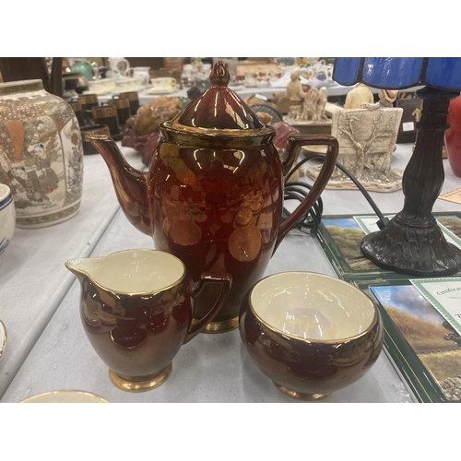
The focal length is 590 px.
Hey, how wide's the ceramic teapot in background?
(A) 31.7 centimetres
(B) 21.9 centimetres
(B) 21.9 centimetres

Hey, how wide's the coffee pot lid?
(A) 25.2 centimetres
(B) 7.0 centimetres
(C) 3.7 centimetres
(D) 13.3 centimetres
(B) 7.0 centimetres

